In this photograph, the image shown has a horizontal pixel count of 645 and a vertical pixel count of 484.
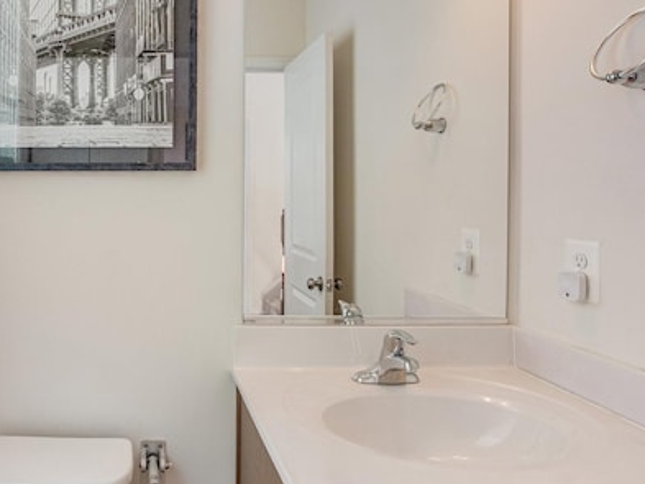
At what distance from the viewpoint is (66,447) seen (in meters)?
1.30

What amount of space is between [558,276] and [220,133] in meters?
0.83

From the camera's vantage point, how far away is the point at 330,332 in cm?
143

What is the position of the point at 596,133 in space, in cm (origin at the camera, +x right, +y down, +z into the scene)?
(53, -21, 120)

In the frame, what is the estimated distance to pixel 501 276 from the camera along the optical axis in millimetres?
1492

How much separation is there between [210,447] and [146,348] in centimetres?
30

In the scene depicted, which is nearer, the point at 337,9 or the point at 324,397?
the point at 324,397

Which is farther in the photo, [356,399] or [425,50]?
[425,50]

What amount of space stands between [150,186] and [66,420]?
24.3 inches

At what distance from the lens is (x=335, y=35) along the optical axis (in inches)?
56.0

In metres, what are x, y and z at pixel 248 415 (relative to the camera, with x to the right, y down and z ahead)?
(-0.17, 0.39, 1.29)

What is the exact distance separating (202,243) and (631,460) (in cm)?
95

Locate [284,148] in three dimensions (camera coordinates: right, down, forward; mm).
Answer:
(-95, -231, 1416)

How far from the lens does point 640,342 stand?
1.12 m

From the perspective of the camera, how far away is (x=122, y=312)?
1.40 m

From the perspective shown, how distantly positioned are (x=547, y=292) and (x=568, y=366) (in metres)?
0.17

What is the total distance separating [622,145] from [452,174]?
419 millimetres

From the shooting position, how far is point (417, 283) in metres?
1.49

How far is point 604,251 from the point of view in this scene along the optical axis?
1185 mm

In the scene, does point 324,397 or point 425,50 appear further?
point 425,50

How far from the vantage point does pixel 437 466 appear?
2.95 ft
